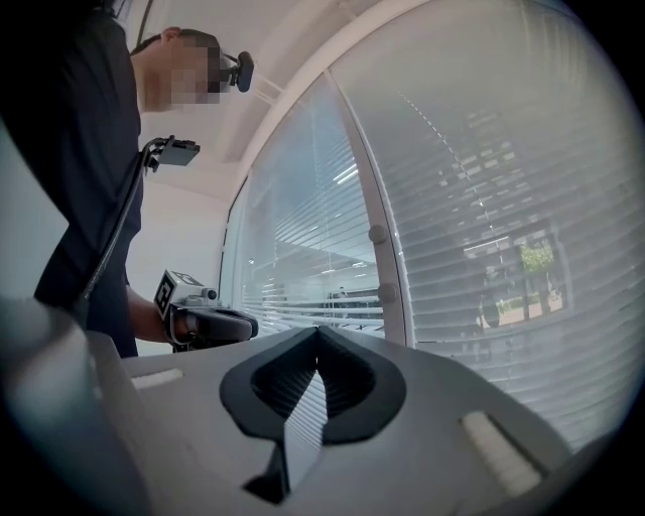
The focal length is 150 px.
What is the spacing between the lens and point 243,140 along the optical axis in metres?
1.695

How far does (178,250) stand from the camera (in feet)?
4.341

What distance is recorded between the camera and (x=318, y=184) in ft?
1.394

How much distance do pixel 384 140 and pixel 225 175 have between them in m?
2.411

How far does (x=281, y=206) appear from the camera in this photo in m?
0.585

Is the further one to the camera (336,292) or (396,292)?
(336,292)

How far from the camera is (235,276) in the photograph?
848 mm

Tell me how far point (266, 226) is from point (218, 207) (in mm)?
1604

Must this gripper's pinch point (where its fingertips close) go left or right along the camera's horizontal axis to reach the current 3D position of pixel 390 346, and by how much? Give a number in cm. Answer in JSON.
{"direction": "right", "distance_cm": 4.6}

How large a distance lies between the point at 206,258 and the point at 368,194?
188.5 centimetres

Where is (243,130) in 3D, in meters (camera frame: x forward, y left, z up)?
(1.563, 1.004, 1.627)

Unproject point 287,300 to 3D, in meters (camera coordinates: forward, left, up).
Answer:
(0.463, 0.099, -0.150)

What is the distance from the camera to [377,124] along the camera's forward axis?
0.897ft

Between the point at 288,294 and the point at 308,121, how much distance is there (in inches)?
28.86

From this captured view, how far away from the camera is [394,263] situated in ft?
0.692

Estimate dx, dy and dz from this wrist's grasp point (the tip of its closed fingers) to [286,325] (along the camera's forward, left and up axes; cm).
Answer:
(34.2, 9.6, -17.4)

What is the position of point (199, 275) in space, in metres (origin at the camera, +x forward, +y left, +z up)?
(1.422, 1.333, -0.249)

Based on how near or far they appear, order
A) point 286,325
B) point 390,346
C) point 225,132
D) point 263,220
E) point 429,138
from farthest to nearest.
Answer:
point 225,132 > point 263,220 > point 286,325 > point 429,138 > point 390,346

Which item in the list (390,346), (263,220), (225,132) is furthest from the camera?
(225,132)

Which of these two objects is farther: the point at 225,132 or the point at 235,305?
the point at 225,132

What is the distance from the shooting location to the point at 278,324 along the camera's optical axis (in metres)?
0.483

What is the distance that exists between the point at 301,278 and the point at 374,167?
0.328 m

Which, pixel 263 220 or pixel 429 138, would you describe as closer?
pixel 429 138

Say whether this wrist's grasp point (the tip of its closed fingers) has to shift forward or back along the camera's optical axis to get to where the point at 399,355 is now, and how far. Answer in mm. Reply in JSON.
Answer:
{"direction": "back", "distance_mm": 44}

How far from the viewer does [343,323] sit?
0.293 m

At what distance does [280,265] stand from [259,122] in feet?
6.872

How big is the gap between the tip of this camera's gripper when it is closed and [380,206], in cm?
22.2
